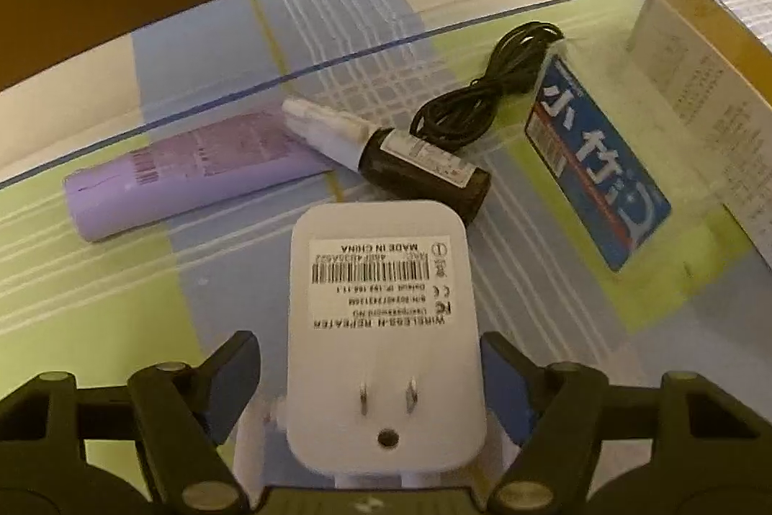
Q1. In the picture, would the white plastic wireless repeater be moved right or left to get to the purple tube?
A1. left

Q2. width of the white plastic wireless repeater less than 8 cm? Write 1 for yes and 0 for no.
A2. 1

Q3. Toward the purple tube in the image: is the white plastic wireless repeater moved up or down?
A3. up

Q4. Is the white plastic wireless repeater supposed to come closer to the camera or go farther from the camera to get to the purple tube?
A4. farther

